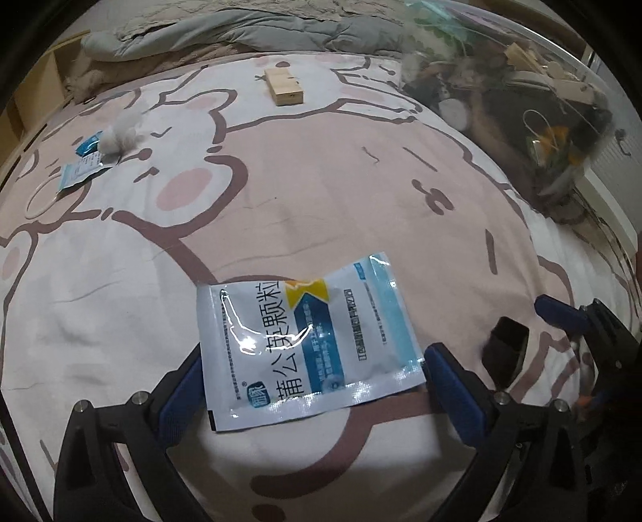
Between the wooden block @ (283, 86) and the pink cartoon bedsheet @ (321, 181), the greater distance from the camera belongs to the wooden block.
Between the surface at (177, 418) and the surface at (416, 288), the greater distance from the camera belongs to the surface at (416, 288).
Between the surface at (318, 140) and the surface at (112, 322), the greater distance from the camera belongs to the surface at (318, 140).
Between the surface at (392, 331) and the surface at (456, 293), the greater distance from the camera belongs to the surface at (456, 293).
The surface at (222, 295) has a depth from the camera of 0.108 m.
The segment joining the wooden block @ (283, 86) and the pink cartoon bedsheet @ (321, 181) has a length of 0.185 m.
In the real scene, the surface at (392, 331) and the surface at (456, 293) are separated by 0.053 m, point to point.
